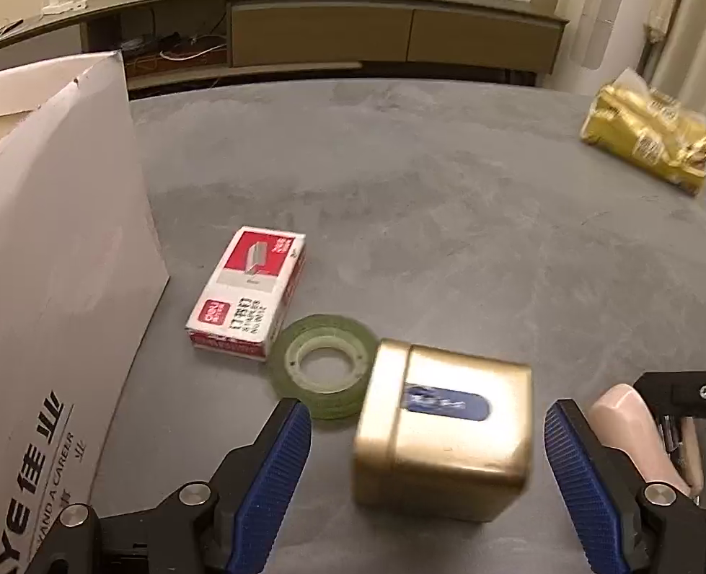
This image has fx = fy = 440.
[INFO] measured depth of the point at [686, 56]: 118.2 cm.
[INFO] the grey table located at [499, 233] camera range: 26.1 cm.
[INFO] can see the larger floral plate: No.
